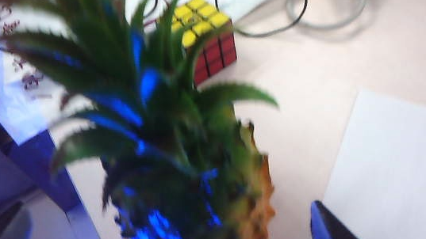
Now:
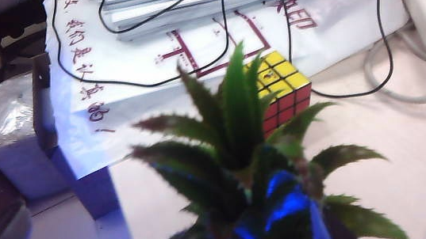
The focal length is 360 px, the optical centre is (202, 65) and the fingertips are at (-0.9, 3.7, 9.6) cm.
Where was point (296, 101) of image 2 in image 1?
[220, 40]
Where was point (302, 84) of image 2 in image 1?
[223, 22]
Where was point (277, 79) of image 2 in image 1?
[200, 21]
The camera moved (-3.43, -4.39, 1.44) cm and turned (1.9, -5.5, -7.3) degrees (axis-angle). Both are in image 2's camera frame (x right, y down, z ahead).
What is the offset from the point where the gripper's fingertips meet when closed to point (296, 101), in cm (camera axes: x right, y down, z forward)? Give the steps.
In image 1: (220, 40)
Lens distortion: small
Without the rotation = (220, 40) rotated by (-1.9, 5.5, 7.3) degrees = (257, 56)
Parallax in y = 56 - 101 = -45 px
Pixels from centre = 56 - 65 = -9 px
Depth = (focal length · move down - pixels from centre · move ahead) / parallax = (360 · (-4.39) - (-9) · 1.44) / (-45) = (-1580.4 - (-12.96)) / (-45) = -1567.44 / (-45) = 34.8 cm
Right of the camera = (x - centre x) · depth / focal length = (296 - 202) · 34.8 / 360 = 9.1 cm
Down from the camera = (y - centre y) · depth / focal length = (101 - 65) · 34.8 / 360 = 3.5 cm
Offset = (right, down, depth) - fingertips = (9.1, 3.5, 34.8) - (-0.9, 3.7, 9.6) = (10.0, -0.2, 25.2) cm
Between the fingers? no
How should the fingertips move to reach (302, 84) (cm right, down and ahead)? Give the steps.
In image 1: (223, 22)
Lens distortion: small
Without the rotation = (223, 22) rotated by (-1.9, 5.5, 7.3) degrees = (262, 39)
Parallax in y = 39 - 84 = -45 px
Pixels from centre = 39 - 65 = -26 px
Depth = (focal length · move down - pixels from centre · move ahead) / parallax = (360 · (-4.39) - (-26) · 1.44) / (-45) = (-1580.4 - (-37.44)) / (-45) = -1542.96 / (-45) = 34.3 cm
Right of the camera = (x - centre x) · depth / focal length = (302 - 202) · 34.3 / 360 = 9.5 cm
Down from the camera = (y - centre y) · depth / focal length = (84 - 65) · 34.3 / 360 = 1.8 cm
Offset = (right, down, depth) - fingertips = (9.5, 1.8, 34.3) - (-0.9, 3.7, 9.6) = (10.4, -1.9, 24.7) cm
Between the fingers? no
